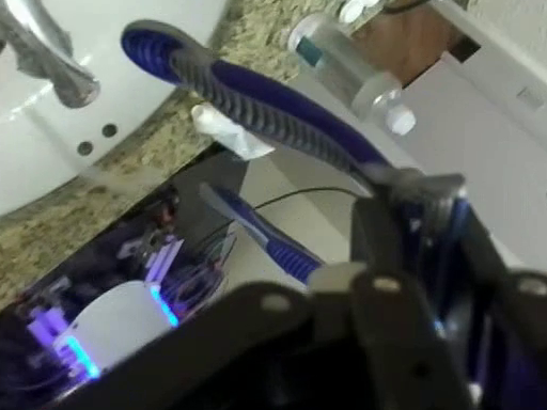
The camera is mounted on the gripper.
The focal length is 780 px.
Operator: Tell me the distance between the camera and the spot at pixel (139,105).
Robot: Around 76.5 centimetres
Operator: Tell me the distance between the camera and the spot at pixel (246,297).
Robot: Around 12.0 centimetres
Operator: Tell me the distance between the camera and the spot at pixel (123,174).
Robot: Around 84.6 centimetres
